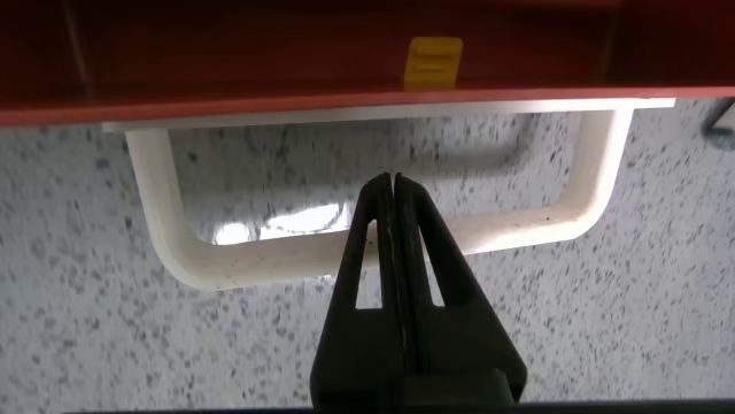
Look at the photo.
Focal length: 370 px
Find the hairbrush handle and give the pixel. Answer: No hairbrush handle in view
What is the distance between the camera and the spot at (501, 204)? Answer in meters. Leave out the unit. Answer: 0.172
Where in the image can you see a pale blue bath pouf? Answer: Not found
